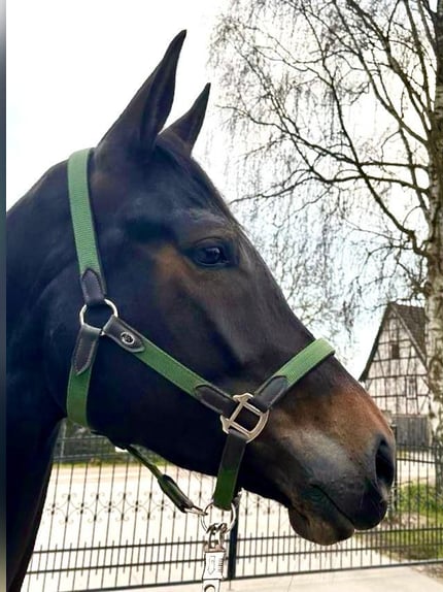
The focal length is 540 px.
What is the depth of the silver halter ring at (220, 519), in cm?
92.8
